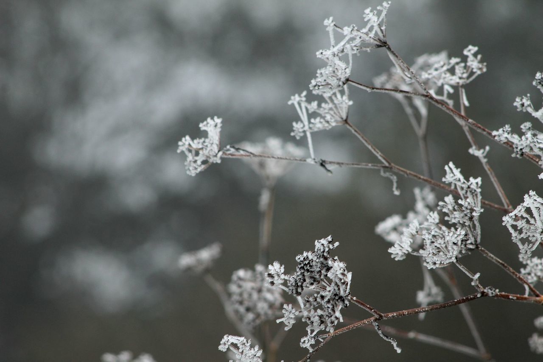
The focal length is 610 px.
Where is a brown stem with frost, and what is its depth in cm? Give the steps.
Pixel: (366, 165)
Opposite edges: (225, 152), (510, 210)
Size in pixels = √((510 − 225)² + (210 − 152)²) = 291 px
Physical size ≈ 11.5 cm
Distance from the camera = focal length × physical size / size in pixels = 610 × 11.5 / 291 = 24.1 cm
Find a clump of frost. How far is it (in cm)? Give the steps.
Pixel: (319, 287)
Opposite edges: (311, 350), (316, 240)
Size in pixels = √((316 − 311)² + (350 − 240)²) = 110 px
Physical size ≈ 3.7 cm
Distance from the camera = focal length × physical size / size in pixels = 610 × 3.7 / 110 = 20.5 cm
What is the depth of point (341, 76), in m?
0.216
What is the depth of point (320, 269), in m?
0.202
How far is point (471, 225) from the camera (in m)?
0.210
